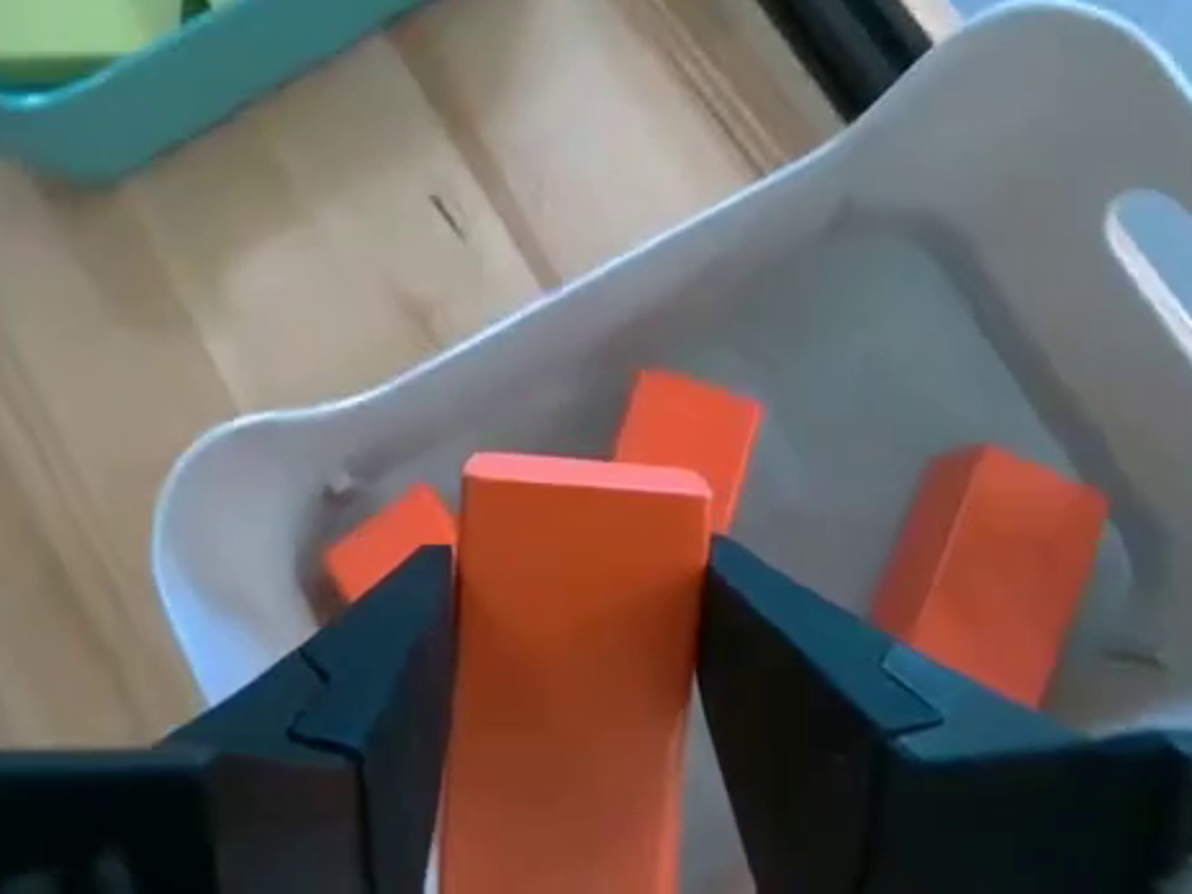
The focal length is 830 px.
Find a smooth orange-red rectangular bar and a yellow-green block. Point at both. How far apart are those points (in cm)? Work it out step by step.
Smooth orange-red rectangular bar: pixel (689, 420), depth ≈ 18.6 cm
Yellow-green block: pixel (60, 19), depth ≈ 22.8 cm
Difference in the image plane ≈ 19.8 cm
Depth difference = 22.8 - 18.6 = 4.2 cm
Distance = √(difference in the image plane² + depth difference²) = √(19.8² + 4.2²) = 20.2 cm
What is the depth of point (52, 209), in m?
0.245
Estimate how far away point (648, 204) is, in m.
0.235
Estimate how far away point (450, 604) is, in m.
0.094
